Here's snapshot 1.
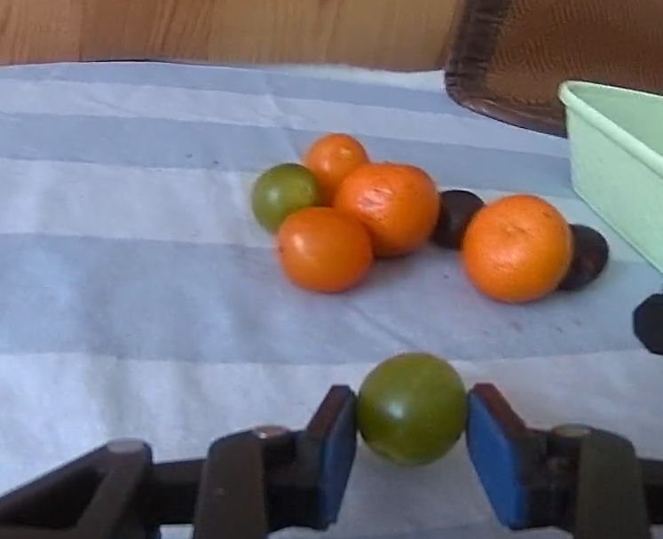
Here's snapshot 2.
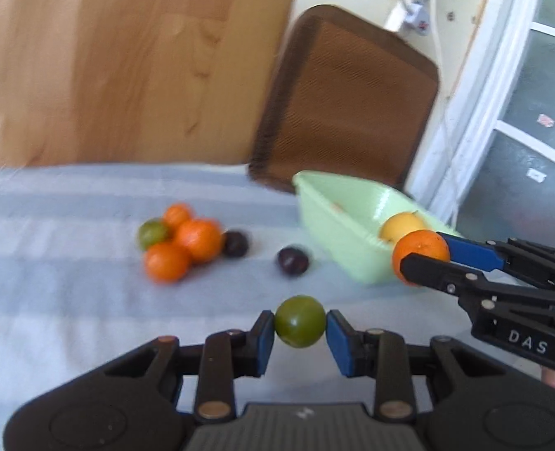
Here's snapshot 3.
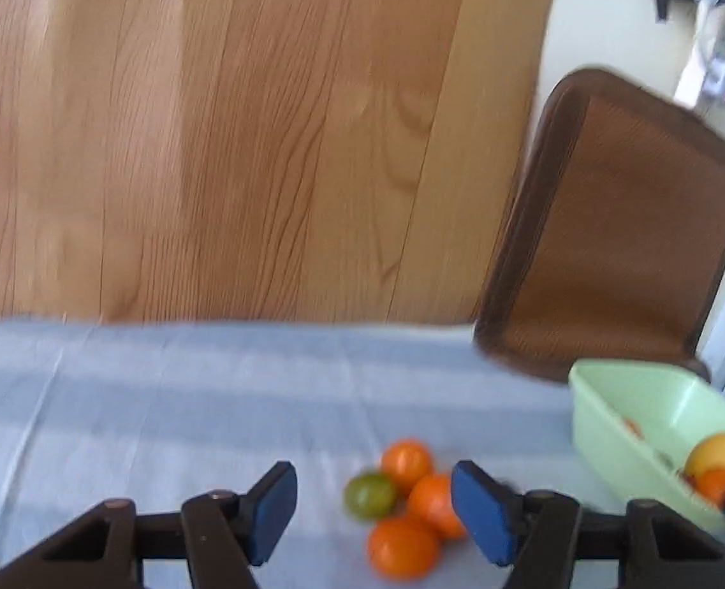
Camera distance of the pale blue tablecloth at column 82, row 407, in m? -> 0.255m
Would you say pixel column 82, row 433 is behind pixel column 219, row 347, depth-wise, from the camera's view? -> nope
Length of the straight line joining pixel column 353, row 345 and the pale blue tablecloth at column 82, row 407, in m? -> 0.232m
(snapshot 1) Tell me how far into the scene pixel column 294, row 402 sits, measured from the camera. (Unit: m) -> 0.185m
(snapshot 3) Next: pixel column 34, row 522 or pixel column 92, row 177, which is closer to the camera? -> pixel column 34, row 522
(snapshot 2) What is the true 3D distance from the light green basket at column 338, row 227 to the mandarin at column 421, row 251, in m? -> 0.109m
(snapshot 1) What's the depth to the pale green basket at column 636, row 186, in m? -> 0.285m
